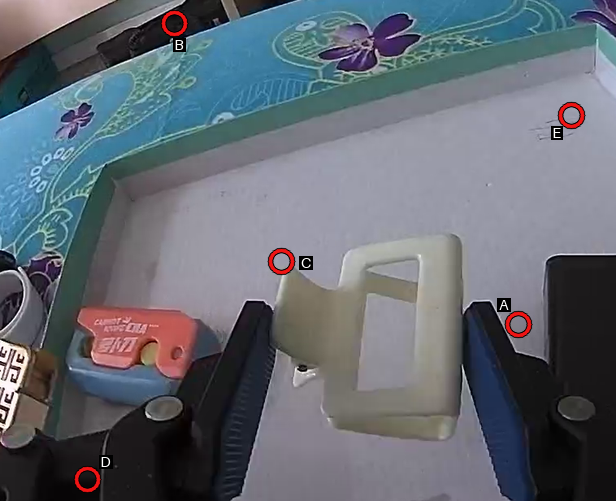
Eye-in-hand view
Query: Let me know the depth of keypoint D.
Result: Somewhere near 7cm.
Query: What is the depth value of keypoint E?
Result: Roughly 21cm.
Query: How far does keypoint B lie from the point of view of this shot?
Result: 103cm.
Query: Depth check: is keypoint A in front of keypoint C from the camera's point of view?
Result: yes
